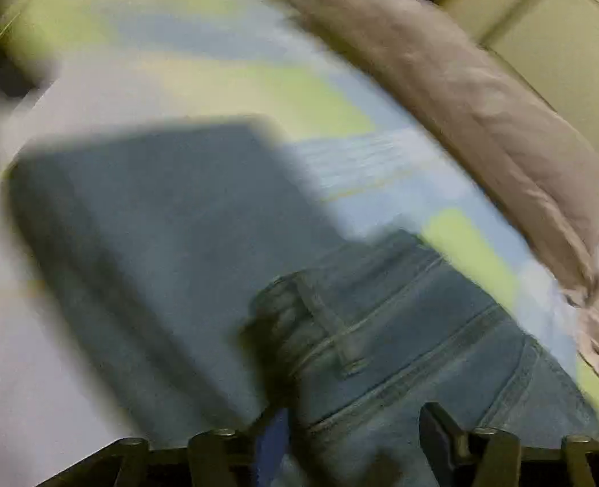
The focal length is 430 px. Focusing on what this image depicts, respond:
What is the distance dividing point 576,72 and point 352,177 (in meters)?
2.109

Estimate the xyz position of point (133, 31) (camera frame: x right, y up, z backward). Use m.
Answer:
(-0.161, 0.205, -0.348)

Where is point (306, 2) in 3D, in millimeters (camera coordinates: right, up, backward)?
(-1, 531, -827)

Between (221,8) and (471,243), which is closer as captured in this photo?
(471,243)

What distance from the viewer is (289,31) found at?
0.750 meters

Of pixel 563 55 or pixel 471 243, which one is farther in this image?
pixel 563 55

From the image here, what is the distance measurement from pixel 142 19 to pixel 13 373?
1.332 ft

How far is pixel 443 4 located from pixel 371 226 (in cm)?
224.4

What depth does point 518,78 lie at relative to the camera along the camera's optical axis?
1927mm

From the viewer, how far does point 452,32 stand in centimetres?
79.7

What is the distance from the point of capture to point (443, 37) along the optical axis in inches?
29.47

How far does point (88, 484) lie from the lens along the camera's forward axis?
67mm

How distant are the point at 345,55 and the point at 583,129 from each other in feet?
5.606

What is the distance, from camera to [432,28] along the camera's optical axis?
74.7 cm

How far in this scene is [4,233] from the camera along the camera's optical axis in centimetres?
13.2

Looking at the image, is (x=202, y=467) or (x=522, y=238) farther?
(x=522, y=238)

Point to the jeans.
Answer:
(403,349)

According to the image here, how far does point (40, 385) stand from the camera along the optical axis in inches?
4.18
